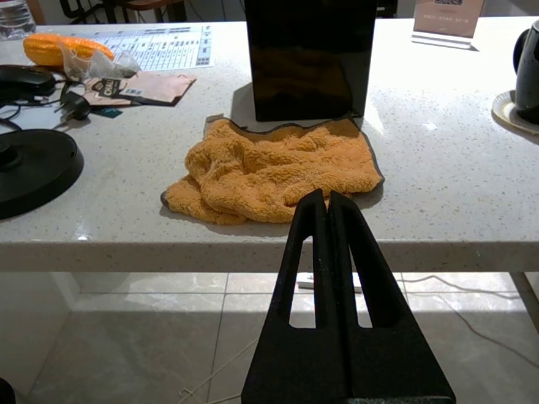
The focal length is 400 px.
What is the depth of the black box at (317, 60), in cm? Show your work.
Real size ≈ 13.2 cm
Edges: (250, 60), (370, 60)
Apparent size = 370 - 250 = 120 px
Distance = focal length · real size / apparent size = 400 · 13.2 / 120 = 44.0 cm
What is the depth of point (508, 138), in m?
0.449
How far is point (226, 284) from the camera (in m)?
1.542
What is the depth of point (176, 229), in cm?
34.3
